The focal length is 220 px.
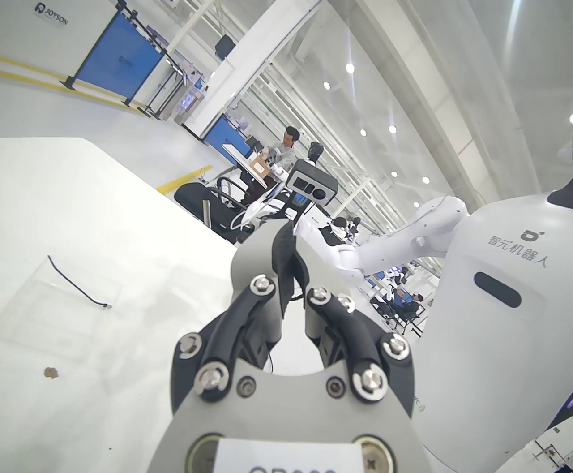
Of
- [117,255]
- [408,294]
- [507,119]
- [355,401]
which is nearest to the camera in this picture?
[355,401]

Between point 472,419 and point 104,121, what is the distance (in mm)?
3688

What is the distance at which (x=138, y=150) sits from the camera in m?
2.577

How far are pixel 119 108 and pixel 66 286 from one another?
166.36 inches

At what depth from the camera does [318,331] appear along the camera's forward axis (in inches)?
3.44

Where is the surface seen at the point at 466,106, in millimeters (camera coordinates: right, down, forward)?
(3000, -2237, 3437)

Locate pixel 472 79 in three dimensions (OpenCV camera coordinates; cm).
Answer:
(272.5, -237.2, 294.8)

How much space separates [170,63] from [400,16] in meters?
3.806

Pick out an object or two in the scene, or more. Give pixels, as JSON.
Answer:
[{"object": "spare zip tie", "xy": [75, 285]}]

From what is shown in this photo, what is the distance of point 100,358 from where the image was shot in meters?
0.241

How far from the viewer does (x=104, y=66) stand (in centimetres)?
246.6

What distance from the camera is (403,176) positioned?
5554mm

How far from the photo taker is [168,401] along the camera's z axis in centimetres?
25.9

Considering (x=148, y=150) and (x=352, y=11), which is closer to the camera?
(x=148, y=150)

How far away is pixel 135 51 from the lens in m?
2.711

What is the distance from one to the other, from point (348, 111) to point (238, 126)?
282.9 centimetres

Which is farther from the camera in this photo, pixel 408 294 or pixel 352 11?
pixel 408 294

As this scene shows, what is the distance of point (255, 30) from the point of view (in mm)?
3700
